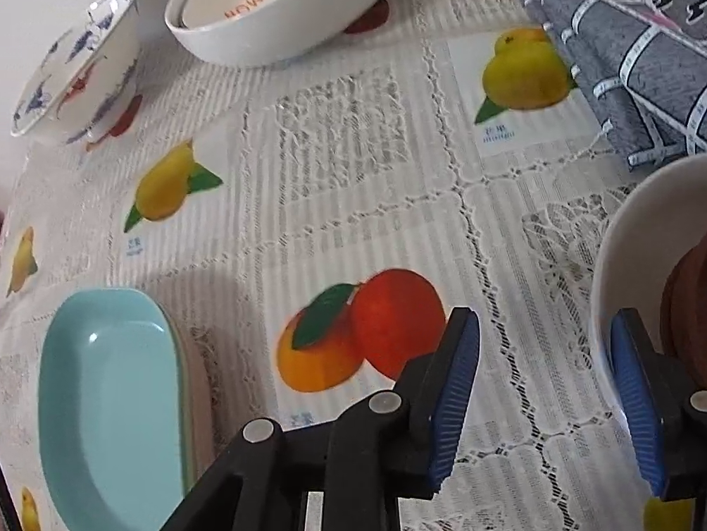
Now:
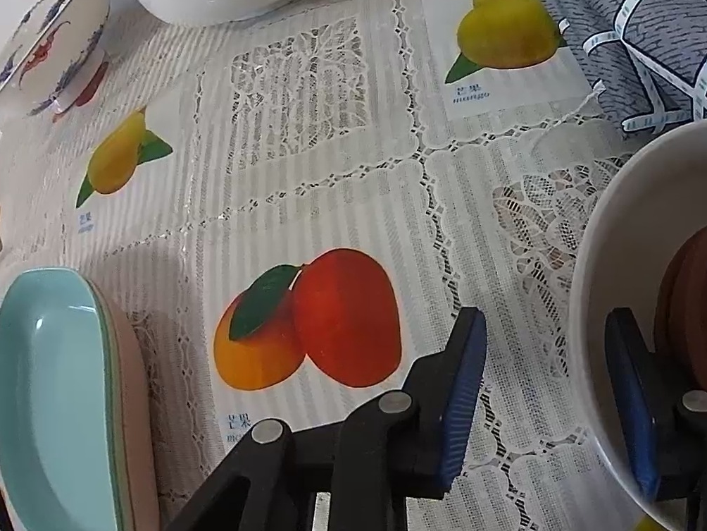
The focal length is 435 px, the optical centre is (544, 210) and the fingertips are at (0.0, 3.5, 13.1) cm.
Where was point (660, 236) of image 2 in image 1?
[662, 252]
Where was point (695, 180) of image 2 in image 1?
[688, 205]
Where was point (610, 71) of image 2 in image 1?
[616, 113]
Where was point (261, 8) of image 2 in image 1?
[298, 52]
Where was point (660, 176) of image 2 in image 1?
[658, 203]
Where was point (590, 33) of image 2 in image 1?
[598, 79]
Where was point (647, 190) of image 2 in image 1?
[648, 214]
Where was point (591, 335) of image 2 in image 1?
[605, 337]
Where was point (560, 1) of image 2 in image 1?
[572, 50]
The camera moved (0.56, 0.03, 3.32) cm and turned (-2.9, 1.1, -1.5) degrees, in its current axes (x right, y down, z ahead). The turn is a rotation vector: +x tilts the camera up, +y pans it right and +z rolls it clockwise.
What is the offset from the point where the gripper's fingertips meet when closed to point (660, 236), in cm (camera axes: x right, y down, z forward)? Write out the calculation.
Match in image 1: (662, 252)
Lens distortion: too large to triangulate
Depth ≈ 12.1 cm
Right of the camera = (x - centre x) * depth / focal length = (660 - 544) * 12.1 / 435 = 3.2 cm
Down from the camera = (y - centre y) * depth / focal length = (236 - 210) * 12.1 / 435 = 0.7 cm
Offset = (right, down, depth) - fingertips = (3.2, 0.7, 12.1) - (0.0, 3.5, 13.1) = (3.2, -2.8, -1.0) cm
Would the fingertips close on that exact spot? no
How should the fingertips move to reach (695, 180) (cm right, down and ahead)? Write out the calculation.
Match in image 1: (688, 205)
Lens distortion: small
With the camera's turn undone = (688, 205) rotated by (2.9, -1.1, 1.5) degrees = (679, 187)
Disparity in x = 679 - 695 = -16 px
Pixels from centre = 679 - 544 = 135 px
Depth = (focal length * move right - pixels from centre * move ahead) / disparity = (435 * 0.56 - 135 * 3.32) / (-16) = (243.6 - 448.2) / (-16) = -204.6 / (-16) = 12.8 cm
Right of the camera ≈ 4.6 cm
Down from the camera ≈ -0.9 cm
Offset = (right, down, depth) - fingertips = (4.6, -0.9, 12.8) - (0.0, 3.5, 13.1) = (4.6, -4.4, -0.3) cm
Would the fingertips close on that exact spot? no
